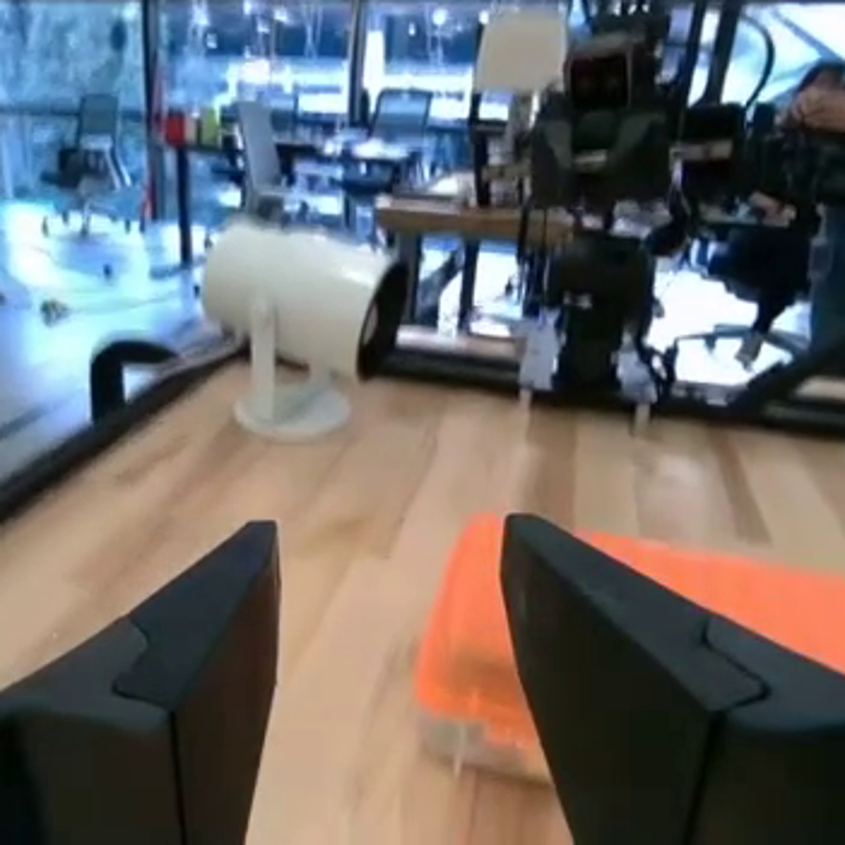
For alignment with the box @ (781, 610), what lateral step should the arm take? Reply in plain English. The lateral offset of the box @ (781, 610) from the gripper fingertips is 195 mm right.
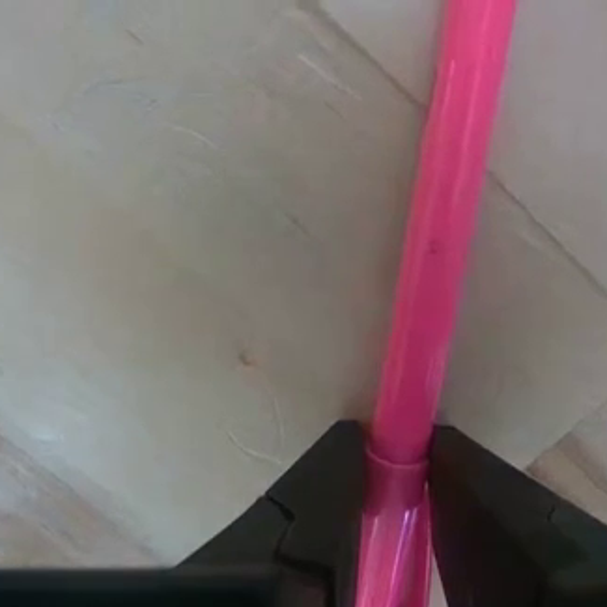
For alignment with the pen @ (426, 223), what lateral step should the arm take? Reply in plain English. The lateral offset of the pen @ (426, 223) from the gripper fingertips is 3 mm right.
